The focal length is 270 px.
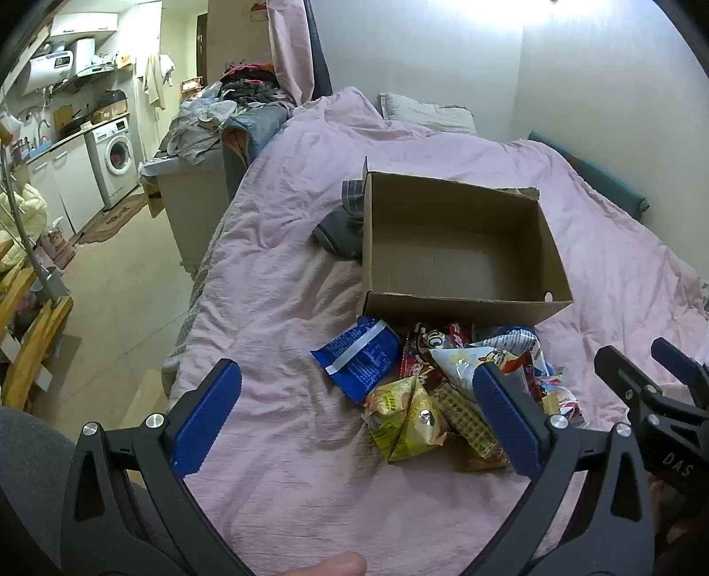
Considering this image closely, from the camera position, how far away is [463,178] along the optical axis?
0.745 meters

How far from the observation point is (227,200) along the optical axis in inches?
29.68

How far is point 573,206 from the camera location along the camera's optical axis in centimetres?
72.5

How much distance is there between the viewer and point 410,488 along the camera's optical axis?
19.0 centimetres

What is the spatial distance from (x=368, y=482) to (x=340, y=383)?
0.102m

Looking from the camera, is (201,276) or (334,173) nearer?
(201,276)

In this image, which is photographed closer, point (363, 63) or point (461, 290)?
point (461, 290)

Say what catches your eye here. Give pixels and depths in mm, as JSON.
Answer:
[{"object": "yellow packet", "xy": [406, 417], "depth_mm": 191}, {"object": "blue packet", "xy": [357, 363], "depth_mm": 267}]

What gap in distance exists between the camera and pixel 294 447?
222mm

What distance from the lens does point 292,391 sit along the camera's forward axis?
26.6 cm

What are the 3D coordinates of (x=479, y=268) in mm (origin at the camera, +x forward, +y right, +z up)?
(406, 198, 26)

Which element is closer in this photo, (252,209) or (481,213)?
(481,213)

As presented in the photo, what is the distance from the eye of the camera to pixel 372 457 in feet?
0.705

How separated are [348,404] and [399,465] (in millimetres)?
81

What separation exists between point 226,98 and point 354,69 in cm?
96.5

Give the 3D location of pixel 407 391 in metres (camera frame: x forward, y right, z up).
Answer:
(0.207, 0.041, -0.086)

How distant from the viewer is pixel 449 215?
0.410 meters

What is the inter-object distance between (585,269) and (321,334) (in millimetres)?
577
